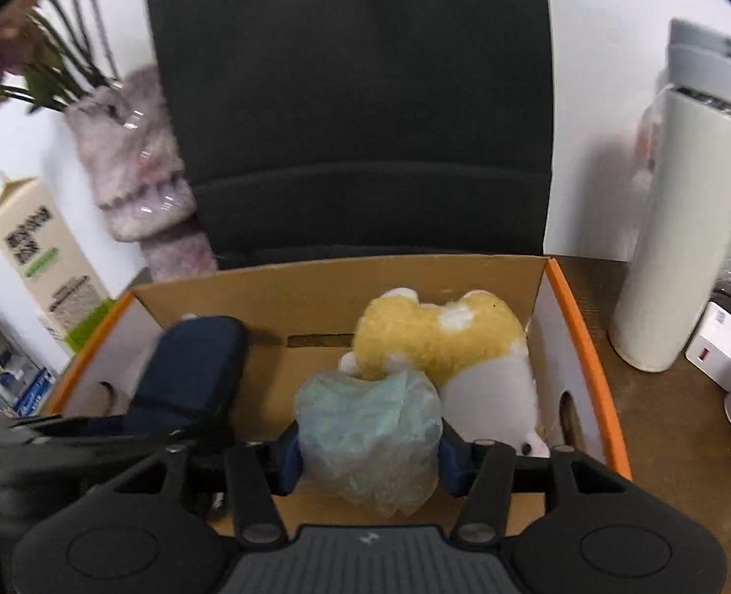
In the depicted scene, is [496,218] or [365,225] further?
[365,225]

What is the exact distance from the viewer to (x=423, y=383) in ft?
0.408

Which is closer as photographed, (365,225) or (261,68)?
(261,68)

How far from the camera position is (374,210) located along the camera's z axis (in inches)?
9.22

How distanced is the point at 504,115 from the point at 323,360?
205 millimetres

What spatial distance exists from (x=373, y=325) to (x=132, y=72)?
0.895 feet

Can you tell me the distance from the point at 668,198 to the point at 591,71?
0.143 metres

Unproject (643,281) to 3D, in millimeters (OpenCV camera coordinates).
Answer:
(177, -16, 185)

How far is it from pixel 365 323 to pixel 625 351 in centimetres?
19.1

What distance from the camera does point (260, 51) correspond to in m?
0.179

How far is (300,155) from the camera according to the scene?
0.724 feet

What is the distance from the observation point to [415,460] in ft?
0.343

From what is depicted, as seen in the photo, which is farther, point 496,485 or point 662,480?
point 662,480

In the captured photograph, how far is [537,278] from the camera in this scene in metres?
0.212

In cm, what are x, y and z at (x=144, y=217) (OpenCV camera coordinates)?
(-19.0, -7.4, 27.1)

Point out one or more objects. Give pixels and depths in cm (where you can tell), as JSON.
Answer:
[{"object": "crumpled iridescent bag", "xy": [369, 427], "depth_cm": 10.8}, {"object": "white charger", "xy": [718, 343]}, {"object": "white tumbler", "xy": [680, 221]}]

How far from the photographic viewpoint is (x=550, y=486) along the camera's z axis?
6.8 centimetres

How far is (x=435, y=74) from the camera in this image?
0.166 metres
